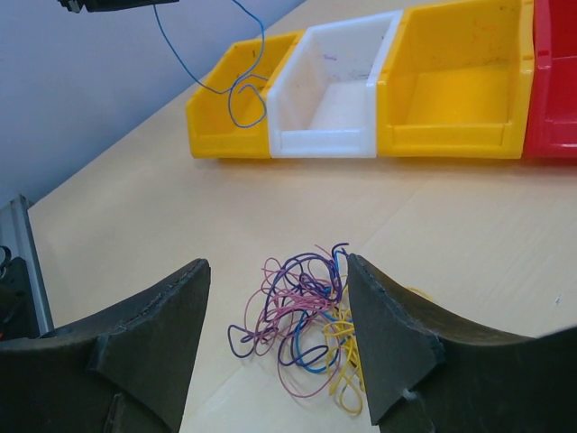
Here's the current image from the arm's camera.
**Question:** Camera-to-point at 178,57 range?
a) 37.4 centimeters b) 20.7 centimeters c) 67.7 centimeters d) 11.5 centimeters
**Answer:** c)

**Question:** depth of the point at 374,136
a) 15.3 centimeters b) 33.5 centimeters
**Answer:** b)

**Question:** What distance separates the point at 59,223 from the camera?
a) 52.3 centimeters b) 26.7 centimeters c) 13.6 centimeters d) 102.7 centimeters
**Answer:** a)

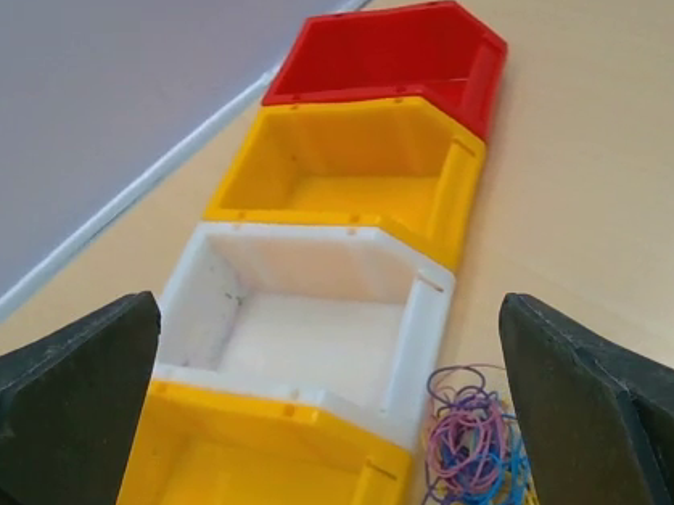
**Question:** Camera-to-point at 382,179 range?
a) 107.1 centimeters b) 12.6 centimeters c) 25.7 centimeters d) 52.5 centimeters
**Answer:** d)

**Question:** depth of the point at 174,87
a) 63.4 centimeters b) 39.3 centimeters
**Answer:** a)

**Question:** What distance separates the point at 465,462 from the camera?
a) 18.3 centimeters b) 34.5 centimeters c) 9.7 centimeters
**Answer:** b)

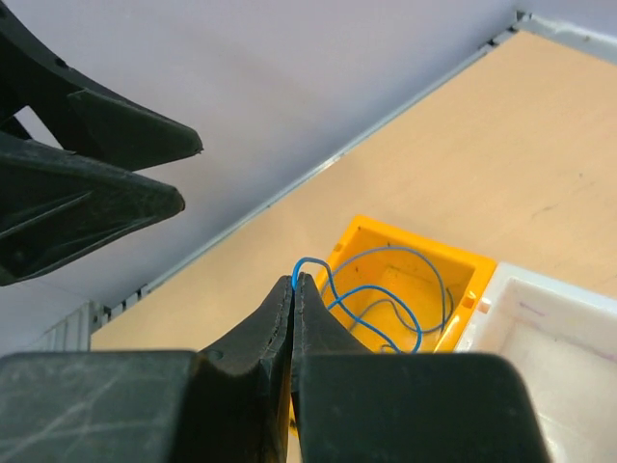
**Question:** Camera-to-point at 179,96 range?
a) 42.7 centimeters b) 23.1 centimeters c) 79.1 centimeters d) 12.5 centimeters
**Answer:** a)

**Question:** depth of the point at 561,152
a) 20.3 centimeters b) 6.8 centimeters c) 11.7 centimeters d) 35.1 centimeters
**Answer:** d)

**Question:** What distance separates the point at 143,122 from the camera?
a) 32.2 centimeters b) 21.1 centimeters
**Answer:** b)

